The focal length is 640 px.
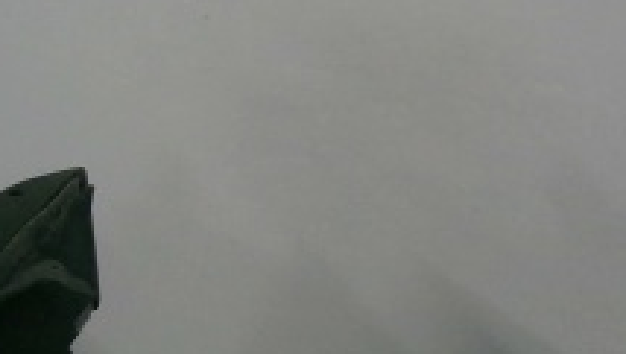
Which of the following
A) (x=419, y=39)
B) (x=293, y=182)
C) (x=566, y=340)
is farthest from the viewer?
(x=419, y=39)

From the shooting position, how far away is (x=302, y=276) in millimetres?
139

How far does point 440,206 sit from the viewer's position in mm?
147

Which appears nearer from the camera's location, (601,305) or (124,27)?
(601,305)

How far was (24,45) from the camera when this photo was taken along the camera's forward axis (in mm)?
175

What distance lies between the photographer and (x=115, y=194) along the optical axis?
0.151 meters

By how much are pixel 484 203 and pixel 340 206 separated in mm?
33

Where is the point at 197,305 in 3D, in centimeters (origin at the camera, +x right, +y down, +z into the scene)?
(-2.5, 2.7, 13.7)

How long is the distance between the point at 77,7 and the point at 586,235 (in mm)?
149

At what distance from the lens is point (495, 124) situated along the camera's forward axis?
15.7 cm

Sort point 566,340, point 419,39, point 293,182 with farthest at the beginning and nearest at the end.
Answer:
point 419,39 → point 293,182 → point 566,340

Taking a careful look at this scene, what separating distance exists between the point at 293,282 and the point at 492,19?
0.093m

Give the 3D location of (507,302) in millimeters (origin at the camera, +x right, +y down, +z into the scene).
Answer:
(41, 26, 135)

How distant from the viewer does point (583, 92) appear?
161mm

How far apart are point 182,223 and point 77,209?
6.0 cm

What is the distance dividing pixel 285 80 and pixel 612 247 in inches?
3.46

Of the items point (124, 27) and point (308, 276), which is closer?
point (308, 276)

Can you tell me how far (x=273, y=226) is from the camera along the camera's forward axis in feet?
0.478

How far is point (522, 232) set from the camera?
0.468ft

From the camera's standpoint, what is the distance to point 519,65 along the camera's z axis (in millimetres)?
166

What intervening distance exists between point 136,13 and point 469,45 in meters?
0.094

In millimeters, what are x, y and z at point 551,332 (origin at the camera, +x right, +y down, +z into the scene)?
(49, 32, 131)
